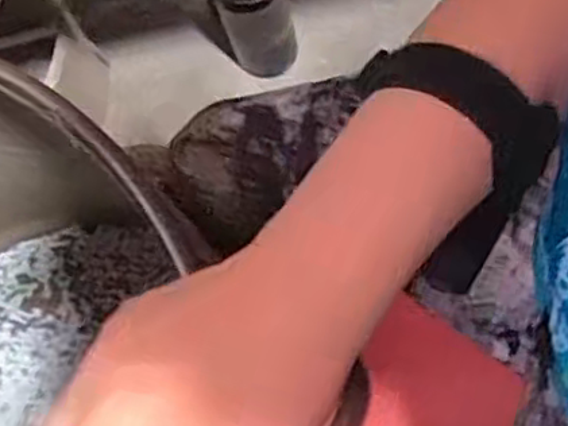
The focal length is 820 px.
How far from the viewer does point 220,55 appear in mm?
1077

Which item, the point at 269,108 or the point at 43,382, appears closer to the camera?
the point at 269,108

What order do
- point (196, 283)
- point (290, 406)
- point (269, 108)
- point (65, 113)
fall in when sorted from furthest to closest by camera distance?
point (269, 108)
point (65, 113)
point (196, 283)
point (290, 406)

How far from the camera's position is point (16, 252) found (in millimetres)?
1029

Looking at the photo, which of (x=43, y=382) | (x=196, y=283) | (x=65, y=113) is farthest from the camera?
(x=43, y=382)

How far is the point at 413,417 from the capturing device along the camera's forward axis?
51.5 centimetres

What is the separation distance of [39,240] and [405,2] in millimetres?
558

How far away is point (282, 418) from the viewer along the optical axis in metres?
0.24

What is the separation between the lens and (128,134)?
108.0 cm

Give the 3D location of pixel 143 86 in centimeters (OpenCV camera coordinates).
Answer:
(-17.9, -16.2, 107.7)

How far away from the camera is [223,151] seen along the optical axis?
0.56 meters

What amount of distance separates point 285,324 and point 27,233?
2.777ft

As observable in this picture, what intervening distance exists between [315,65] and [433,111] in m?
0.80

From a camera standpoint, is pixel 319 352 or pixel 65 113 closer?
pixel 319 352

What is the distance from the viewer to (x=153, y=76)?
1.08 m

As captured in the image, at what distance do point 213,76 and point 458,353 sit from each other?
65.7 centimetres

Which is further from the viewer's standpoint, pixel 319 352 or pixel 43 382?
pixel 43 382

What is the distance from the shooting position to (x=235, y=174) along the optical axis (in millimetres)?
557

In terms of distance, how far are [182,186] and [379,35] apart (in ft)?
1.94

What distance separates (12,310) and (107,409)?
82.6 centimetres

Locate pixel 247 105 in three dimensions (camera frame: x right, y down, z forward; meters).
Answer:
(-0.024, -0.072, 0.560)

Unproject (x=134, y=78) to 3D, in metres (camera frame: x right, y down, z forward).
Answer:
(-0.190, -0.171, 1.072)

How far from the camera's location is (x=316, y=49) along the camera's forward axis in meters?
1.06
